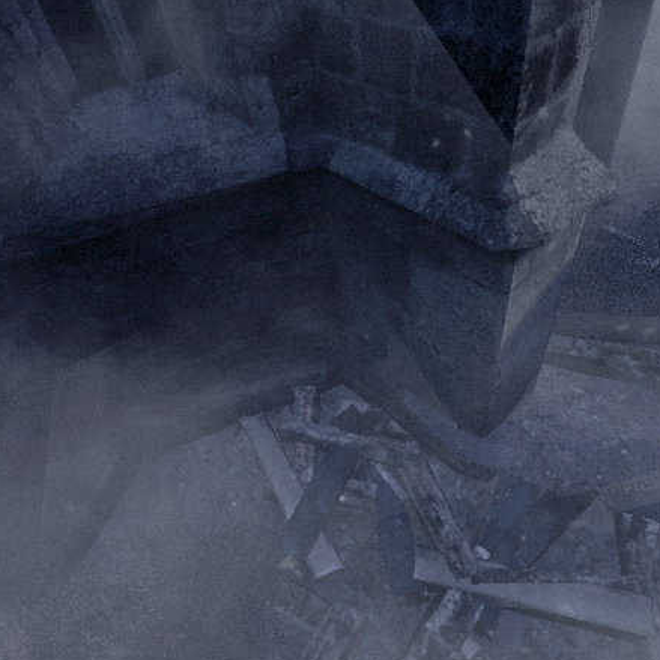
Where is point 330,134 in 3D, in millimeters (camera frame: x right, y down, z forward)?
(-3, -1170, 2744)

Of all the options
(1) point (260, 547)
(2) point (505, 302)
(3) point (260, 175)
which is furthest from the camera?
(1) point (260, 547)

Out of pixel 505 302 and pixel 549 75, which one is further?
pixel 505 302

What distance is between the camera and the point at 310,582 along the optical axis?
3516mm

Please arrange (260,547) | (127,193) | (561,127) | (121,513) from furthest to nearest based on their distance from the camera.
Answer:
(121,513) > (260,547) > (127,193) > (561,127)

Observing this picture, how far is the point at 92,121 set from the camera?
8.61 feet

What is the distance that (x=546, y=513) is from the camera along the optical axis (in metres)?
3.48

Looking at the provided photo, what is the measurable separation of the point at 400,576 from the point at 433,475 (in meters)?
0.71

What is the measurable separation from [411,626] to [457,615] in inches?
12.6

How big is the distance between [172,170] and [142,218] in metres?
0.33

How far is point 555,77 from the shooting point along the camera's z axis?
190cm

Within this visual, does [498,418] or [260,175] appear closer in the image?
[260,175]

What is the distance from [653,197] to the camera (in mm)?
5740

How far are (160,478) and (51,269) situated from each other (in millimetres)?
2190

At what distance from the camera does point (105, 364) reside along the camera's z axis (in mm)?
3445

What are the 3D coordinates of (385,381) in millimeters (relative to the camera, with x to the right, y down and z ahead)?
(441, 391, 4071)

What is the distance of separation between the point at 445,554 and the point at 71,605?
2.44 meters

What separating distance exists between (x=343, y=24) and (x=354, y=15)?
0.10m

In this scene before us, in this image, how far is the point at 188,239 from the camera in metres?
2.92

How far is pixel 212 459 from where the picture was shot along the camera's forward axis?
4210mm

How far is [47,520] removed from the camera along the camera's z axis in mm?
3504

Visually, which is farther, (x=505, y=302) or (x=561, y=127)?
(x=505, y=302)

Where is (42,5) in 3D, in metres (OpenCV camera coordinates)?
(-1.53, -1.73, 2.27)
